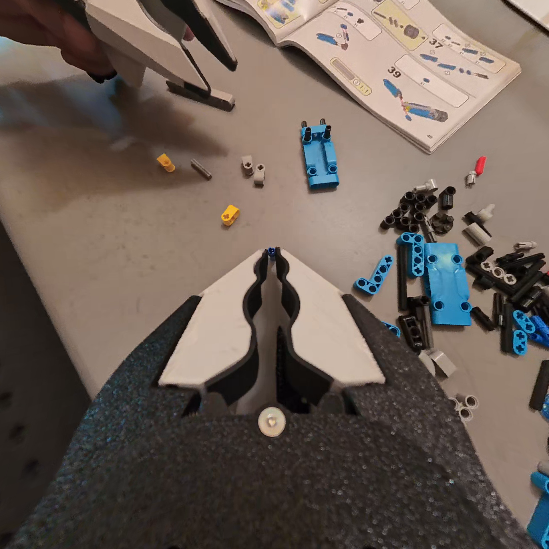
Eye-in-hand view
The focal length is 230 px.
Q1. Depth reading at the short dark axle at column 201, row 169? Tell me briefly.
A1. Maybe 192mm.

Q2. In this picture, how far from the camera is the yellow connector at column 230, row 215? Tell me briefly.
A2. Estimated at 176mm.

Q3. Which has the lower depth value, the blue plate at column 320, row 157 or point column 93, row 341? Answer in a sentence.
A3. Point column 93, row 341 is closer.

